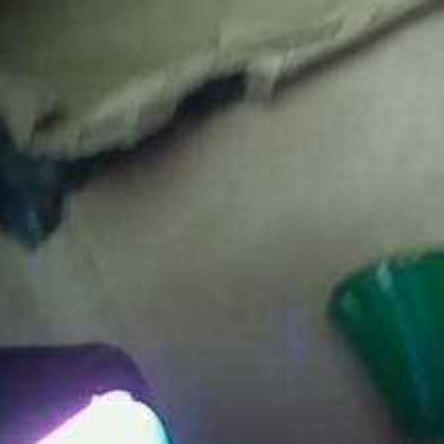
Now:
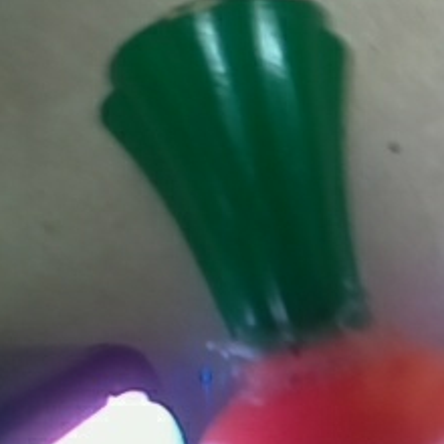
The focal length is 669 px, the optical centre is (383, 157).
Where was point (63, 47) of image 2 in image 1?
[312, 274]
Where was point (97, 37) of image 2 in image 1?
[334, 269]
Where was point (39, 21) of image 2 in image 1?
[296, 258]
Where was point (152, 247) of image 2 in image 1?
[368, 399]
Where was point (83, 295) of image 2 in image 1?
[324, 429]
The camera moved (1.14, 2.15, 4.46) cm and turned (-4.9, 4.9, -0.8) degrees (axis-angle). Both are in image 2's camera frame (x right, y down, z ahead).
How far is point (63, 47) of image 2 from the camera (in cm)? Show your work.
Match in image 1: (312, 274)
Lens distortion: too large to triangulate
Depth by eye: about 6.8 cm
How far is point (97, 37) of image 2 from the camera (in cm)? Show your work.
Match in image 1: (334, 269)
Lens distortion: small
Without the rotation = (334, 269) rotated by (4.9, -4.9, 0.8) degrees = (276, 211)
Shift in x = 276 - 97 = 179 px
Pixels from centre = 276 - 383 = -107 px
Depth = (focal length * move right - pixels from centre * move ahead) / shift = (669 * 1.14 - (-107) * 4.46) / 179 = (762.66 - (-477.22)) / 179 = 1239.88 / 179 = 6.9 cm
